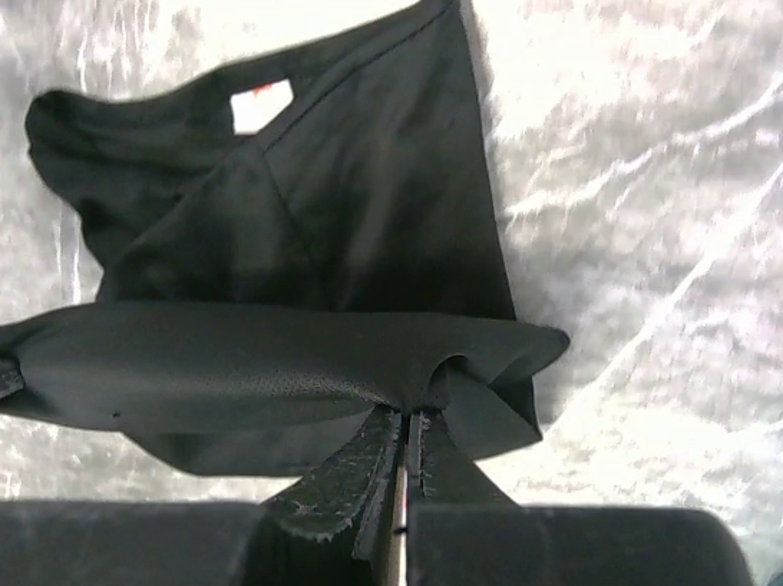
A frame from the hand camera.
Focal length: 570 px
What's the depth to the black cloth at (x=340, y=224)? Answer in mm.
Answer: 274 mm
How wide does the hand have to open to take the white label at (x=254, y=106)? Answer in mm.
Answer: 16 mm
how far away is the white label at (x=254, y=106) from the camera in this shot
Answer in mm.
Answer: 258 mm
